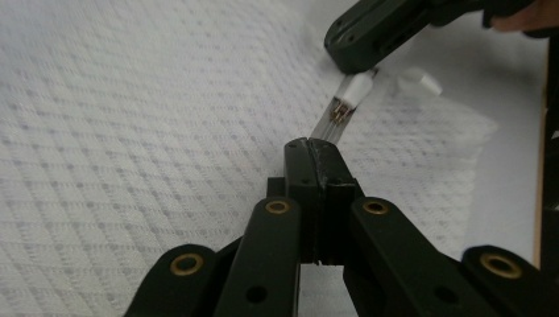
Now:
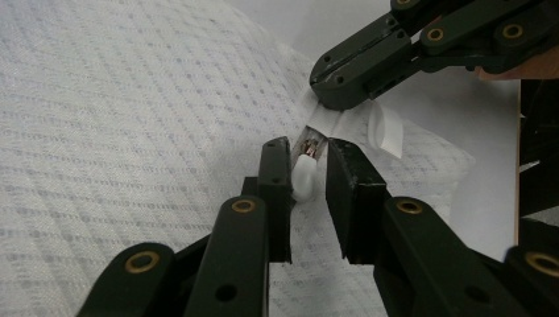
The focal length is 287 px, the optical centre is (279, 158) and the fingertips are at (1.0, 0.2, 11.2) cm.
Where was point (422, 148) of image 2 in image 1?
[444, 114]
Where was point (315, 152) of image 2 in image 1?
[341, 119]
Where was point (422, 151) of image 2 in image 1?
[444, 117]
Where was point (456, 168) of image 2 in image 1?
[479, 133]
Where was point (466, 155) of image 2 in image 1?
[487, 120]
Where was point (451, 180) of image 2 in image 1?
[475, 144]
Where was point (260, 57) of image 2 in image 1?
[290, 38]
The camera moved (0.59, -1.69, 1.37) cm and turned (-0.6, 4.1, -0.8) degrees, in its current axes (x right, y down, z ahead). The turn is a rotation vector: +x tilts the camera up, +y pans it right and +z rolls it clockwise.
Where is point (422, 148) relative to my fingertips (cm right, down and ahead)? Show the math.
Same point in image 1: (444, 114)
Lens distortion: small
Without the rotation = (444, 114) rotated by (0.6, -4.1, 0.8) degrees = (419, 115)
Parallax in y = 115 - 148 = -33 px
Pixels from centre = 115 - 158 = -43 px
Depth = (focal length * move down - pixels from centre * move ahead) / parallax = (287 * (-1.69) - (-43) * 1.37) / (-33) = (-485.03 - (-58.91)) / (-33) = -426.12 / (-33) = 12.9 cm
Right of the camera = (x - centre x) * depth / focal length = (422 - 279) * 12.9 / 287 = 6.4 cm
Down from the camera = (y - centre y) * depth / focal length = (148 - 158) * 12.9 / 287 = -0.4 cm
Offset = (right, down, depth) - fingertips = (6.4, -0.4, 12.9) - (1.0, 0.2, 11.2) = (5.4, -0.6, 1.7) cm
Between the fingers? no
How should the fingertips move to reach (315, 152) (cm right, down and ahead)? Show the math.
Same point in image 1: (341, 119)
Lens distortion: small
Without the rotation = (341, 119) rotated by (0.6, -4.1, 0.8) degrees = (320, 117)
Parallax in y = 117 - 152 = -35 px
Pixels from centre = 117 - 158 = -41 px
Depth = (focal length * move down - pixels from centre * move ahead) / parallax = (287 * (-1.69) - (-41) * 1.37) / (-35) = (-485.03 - (-56.17)) / (-35) = -428.86 / (-35) = 12.3 cm
Right of the camera = (x - centre x) * depth / focal length = (315 - 279) * 12.3 / 287 = 1.5 cm
Down from the camera = (y - centre y) * depth / focal length = (152 - 158) * 12.3 / 287 = -0.3 cm
Offset = (right, down, depth) - fingertips = (1.5, -0.3, 12.3) - (1.0, 0.2, 11.2) = (0.5, -0.5, 1.1) cm
Between the fingers? maybe
